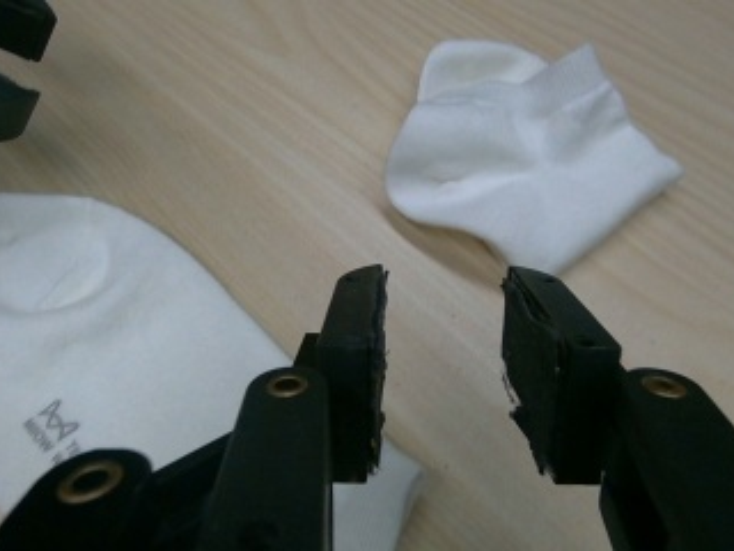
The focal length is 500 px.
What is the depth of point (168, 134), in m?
0.19
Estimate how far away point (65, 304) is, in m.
0.15
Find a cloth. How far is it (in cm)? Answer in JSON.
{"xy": [524, 166], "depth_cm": 17.7}
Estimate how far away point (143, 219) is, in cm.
17.3
